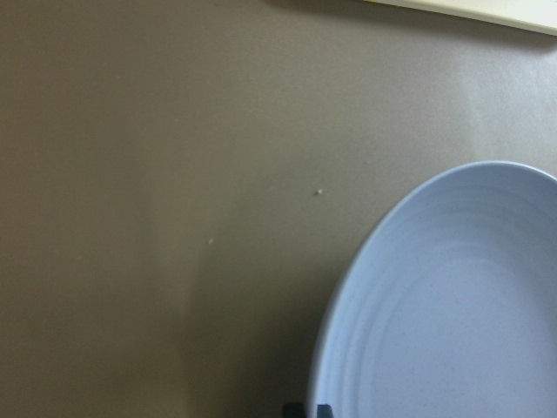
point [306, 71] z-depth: 0.229 meters.
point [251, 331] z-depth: 0.192 meters.
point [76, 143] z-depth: 0.177 meters.
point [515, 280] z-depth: 0.222 meters.
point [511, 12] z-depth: 0.306 meters.
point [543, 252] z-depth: 0.223 meters.
